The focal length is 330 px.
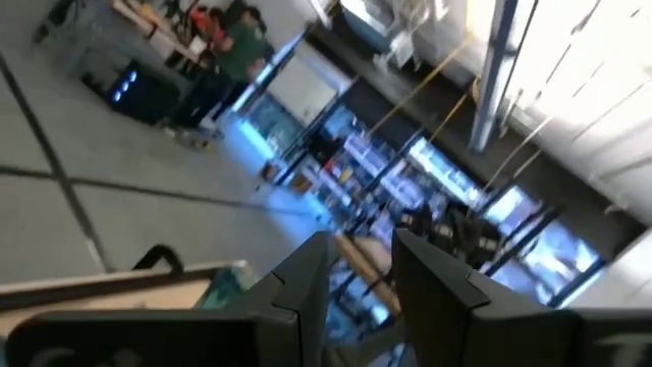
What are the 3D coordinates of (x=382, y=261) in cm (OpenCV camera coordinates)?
(38.5, 53.7, 238.2)

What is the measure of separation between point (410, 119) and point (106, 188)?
3748mm

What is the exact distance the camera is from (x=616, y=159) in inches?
130.90

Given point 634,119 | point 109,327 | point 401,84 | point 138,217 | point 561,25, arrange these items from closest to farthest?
point 109,327 → point 138,217 → point 561,25 → point 634,119 → point 401,84

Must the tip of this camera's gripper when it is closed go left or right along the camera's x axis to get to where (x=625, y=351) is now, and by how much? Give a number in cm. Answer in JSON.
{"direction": "right", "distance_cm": 2.3}

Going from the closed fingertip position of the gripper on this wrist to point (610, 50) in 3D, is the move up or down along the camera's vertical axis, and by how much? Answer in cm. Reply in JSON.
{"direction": "up", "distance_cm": 95.3}

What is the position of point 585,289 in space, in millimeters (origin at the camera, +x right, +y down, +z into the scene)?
(2899, 1154, 3693)

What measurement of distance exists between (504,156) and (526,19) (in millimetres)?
3107

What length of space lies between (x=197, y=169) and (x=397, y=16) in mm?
3139

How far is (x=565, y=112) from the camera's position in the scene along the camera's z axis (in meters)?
3.274

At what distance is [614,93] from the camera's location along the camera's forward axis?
2570mm

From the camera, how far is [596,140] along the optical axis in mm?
3306

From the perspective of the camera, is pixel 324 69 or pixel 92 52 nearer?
pixel 92 52

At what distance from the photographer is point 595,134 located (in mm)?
3223

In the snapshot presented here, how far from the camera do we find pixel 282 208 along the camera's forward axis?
14.017 ft

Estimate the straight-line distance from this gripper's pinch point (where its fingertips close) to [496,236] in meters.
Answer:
0.523

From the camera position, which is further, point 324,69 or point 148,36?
point 324,69

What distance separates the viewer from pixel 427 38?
424.4 cm

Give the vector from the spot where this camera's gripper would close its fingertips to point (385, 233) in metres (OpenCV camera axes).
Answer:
(0.752, 0.615, 4.357)

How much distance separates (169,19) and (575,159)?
4.821 m

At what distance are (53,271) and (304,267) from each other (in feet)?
6.151

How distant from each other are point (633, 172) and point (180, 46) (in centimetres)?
461.3

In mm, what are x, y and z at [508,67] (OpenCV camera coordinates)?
(1102, -731, 2008)

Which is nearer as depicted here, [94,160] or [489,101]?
[94,160]

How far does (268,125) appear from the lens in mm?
5106

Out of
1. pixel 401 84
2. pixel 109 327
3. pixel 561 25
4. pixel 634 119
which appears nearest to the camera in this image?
pixel 109 327

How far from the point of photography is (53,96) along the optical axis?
251.9cm
